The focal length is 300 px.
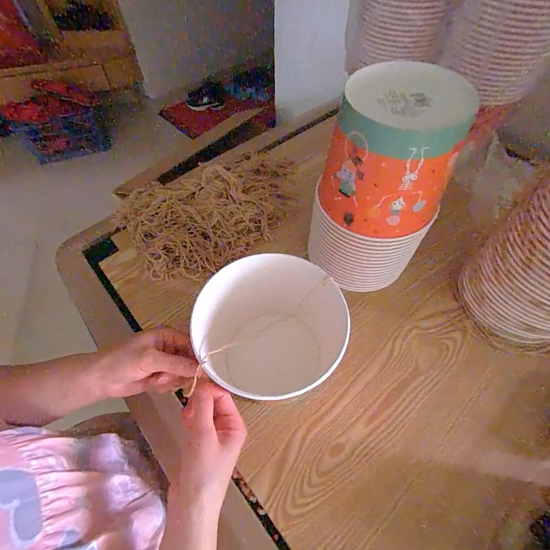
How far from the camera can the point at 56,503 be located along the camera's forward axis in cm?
24.3

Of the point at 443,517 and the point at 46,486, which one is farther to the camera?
the point at 443,517

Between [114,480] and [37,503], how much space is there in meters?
0.10

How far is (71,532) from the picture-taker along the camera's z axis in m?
0.24

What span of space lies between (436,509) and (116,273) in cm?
55.2

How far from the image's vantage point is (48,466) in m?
0.26

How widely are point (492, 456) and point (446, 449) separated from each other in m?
0.06

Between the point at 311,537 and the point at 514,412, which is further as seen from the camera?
the point at 514,412

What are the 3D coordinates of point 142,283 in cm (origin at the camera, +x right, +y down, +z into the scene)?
(-22.4, 1.3, 49.7)

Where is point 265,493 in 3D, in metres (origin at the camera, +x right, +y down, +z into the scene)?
(-0.012, 0.249, 0.333)

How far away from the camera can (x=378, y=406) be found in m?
0.39

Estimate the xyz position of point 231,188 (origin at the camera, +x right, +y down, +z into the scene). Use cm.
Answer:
(-7.7, -14.9, 51.8)

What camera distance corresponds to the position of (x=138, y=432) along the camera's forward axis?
15.98 inches

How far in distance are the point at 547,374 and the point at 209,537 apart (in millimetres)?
470

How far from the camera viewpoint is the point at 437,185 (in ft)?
1.06

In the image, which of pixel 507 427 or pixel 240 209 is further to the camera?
pixel 240 209

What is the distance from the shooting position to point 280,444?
36.2cm

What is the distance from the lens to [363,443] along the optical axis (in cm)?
36.2

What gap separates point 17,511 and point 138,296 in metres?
0.32

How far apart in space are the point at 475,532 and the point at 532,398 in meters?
0.19

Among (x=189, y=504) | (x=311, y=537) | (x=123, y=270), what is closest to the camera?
(x=189, y=504)

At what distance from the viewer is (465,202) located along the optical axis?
629mm

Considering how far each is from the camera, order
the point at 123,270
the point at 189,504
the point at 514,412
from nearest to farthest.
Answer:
the point at 189,504
the point at 514,412
the point at 123,270
